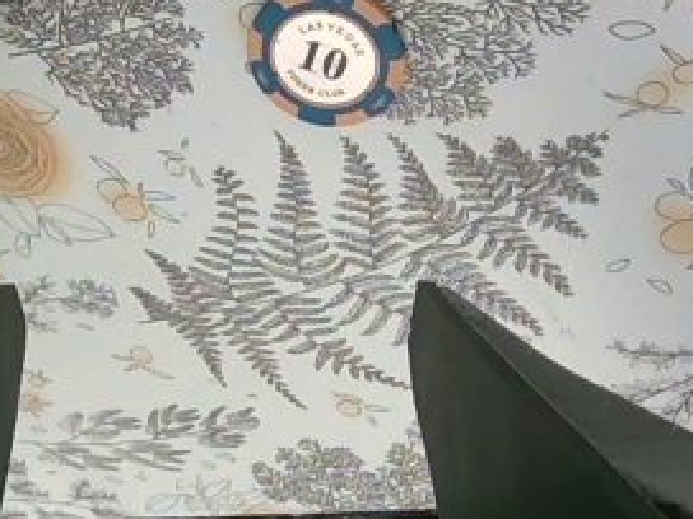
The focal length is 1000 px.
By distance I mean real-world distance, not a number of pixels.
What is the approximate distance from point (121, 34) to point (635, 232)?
0.144 m

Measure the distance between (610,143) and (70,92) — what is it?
145 mm

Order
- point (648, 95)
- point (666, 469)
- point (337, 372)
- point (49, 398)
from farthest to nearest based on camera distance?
point (49, 398)
point (337, 372)
point (648, 95)
point (666, 469)

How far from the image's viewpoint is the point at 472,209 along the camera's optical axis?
0.273 m

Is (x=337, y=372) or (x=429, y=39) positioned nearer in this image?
(x=429, y=39)

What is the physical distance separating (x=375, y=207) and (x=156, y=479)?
173 mm

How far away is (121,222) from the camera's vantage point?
11.96 inches

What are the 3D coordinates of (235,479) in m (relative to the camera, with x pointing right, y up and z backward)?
(-0.043, -0.083, -0.379)

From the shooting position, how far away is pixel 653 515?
7.2 cm

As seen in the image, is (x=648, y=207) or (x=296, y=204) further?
(x=296, y=204)

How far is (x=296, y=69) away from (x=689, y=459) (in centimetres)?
17.9

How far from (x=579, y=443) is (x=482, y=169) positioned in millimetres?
178

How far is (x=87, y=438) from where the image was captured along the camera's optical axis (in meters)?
0.384

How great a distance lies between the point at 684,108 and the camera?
0.788ft

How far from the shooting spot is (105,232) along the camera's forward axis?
308 mm

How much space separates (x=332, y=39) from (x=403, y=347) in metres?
0.109

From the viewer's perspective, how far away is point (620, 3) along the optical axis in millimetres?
226

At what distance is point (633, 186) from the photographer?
25.8 cm

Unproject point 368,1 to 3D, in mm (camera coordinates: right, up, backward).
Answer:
(5, 61, -235)

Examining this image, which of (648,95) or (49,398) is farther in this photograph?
(49,398)

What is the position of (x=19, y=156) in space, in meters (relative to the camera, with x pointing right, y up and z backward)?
(-0.100, 0.031, -0.295)

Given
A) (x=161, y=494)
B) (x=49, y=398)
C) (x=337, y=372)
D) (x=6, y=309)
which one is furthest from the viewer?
(x=161, y=494)

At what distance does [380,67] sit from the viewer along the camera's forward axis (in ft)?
0.805
